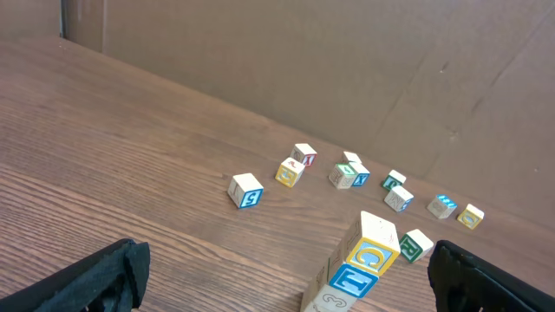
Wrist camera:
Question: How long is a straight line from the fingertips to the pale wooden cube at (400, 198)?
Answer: roughly 43.0 cm

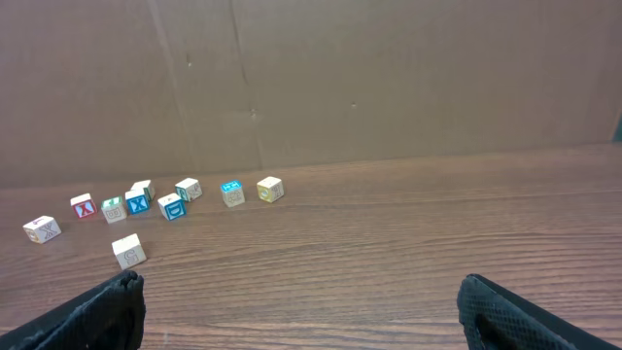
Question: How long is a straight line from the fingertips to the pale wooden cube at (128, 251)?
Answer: roughly 38.7 cm

